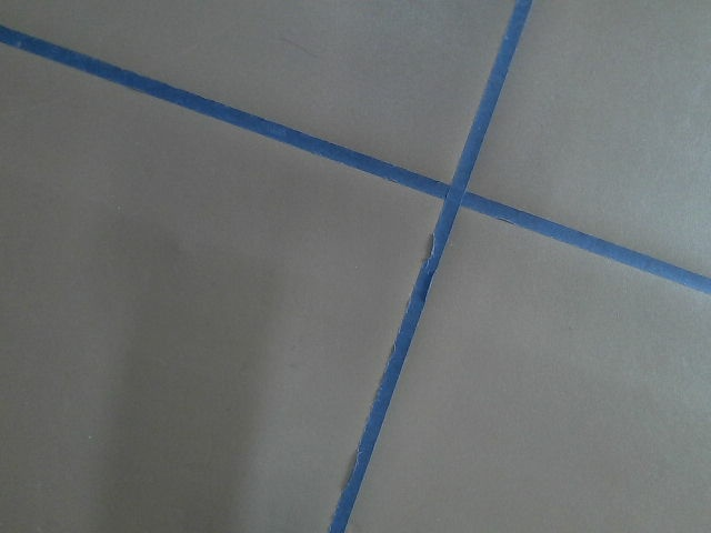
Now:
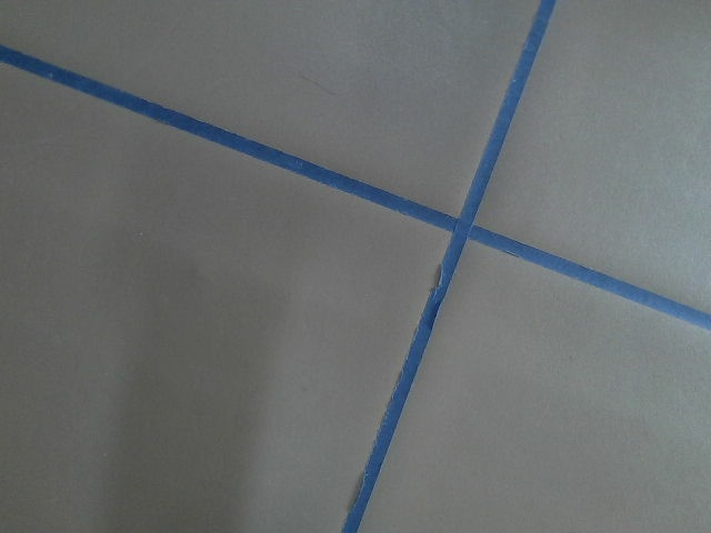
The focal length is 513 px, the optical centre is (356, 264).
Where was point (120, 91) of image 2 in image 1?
[92, 59]
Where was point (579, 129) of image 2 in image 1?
[576, 88]
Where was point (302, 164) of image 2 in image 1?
[285, 132]
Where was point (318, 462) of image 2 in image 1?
[309, 441]
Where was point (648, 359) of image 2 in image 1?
[651, 328]
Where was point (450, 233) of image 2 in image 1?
[442, 201]
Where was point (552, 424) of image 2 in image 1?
[552, 397]
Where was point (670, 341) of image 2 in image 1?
[674, 309]
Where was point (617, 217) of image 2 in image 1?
[617, 179]
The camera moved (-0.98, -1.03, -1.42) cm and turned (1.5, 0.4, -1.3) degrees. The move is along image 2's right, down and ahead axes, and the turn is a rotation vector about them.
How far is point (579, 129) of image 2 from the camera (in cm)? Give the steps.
Same point in image 1: (576, 88)
Lens distortion: small
Corrected for the turn = (576, 88) rotated by (-1.5, -0.4, 1.3) degrees = (574, 108)
Shift in y = 108 − 129 = -21 px
Pixels from centre = 108 − 264 = -156 px
Depth = (focal length × move down − pixels from centre × move ahead) / shift = (513 × (-1.03) − (-156) × (-1.42)) / (-21) = (-528.39 − 221.52) / (-21) = -749.91 / (-21) = 35.7 cm
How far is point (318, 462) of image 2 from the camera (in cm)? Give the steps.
Same point in image 1: (309, 441)
Lens distortion: small
Corrected for the turn = (309, 441) rotated by (-1.5, -0.4, 1.3) degrees = (301, 455)
Shift in x = 301 − 318 = -17 px
Pixels from centre = 301 − 356 = -55 px
Depth = (focal length × move right − pixels from centre × move ahead) / shift = (513 × (-0.98) − (-55) × (-1.42)) / (-17) = (-502.74 − 78.1) / (-17) = -580.84 / (-17) = 34.2 cm
